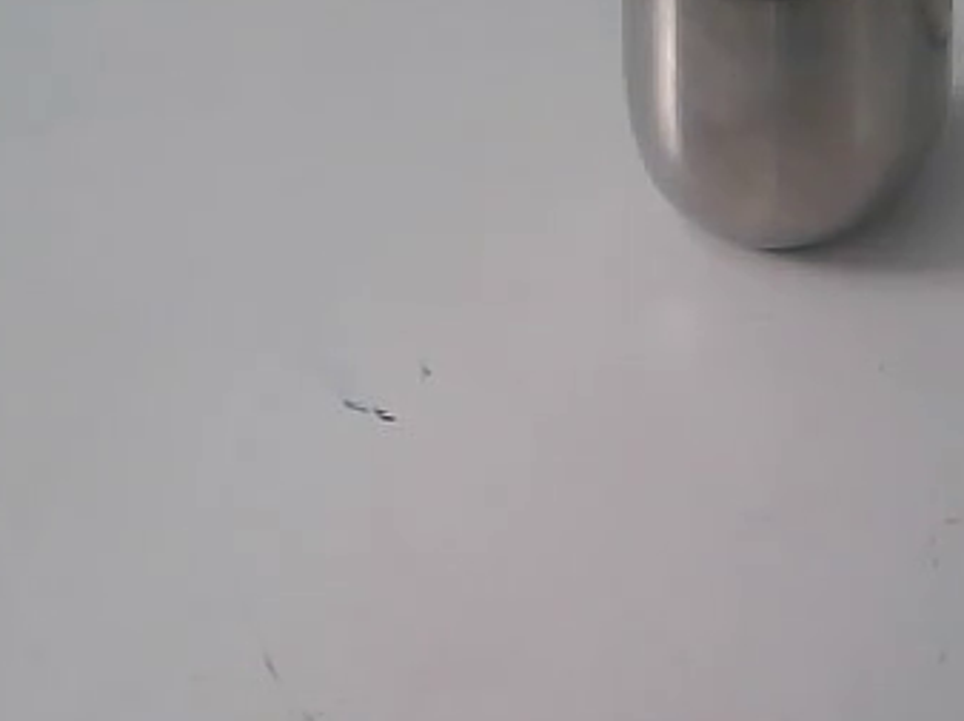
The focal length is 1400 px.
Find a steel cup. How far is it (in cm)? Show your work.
Location: (791, 69)
Endpoints: (623, 71), (948, 71)
Apparent span = 948 - 623 = 325 px
True span ≈ 7.4 cm
Distance from the camera = focal length * true span / apparent span = 1400 * 7.4 / 325 = 31.9 cm
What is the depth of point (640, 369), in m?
0.320
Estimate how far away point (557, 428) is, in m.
0.309
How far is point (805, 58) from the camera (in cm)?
29.0
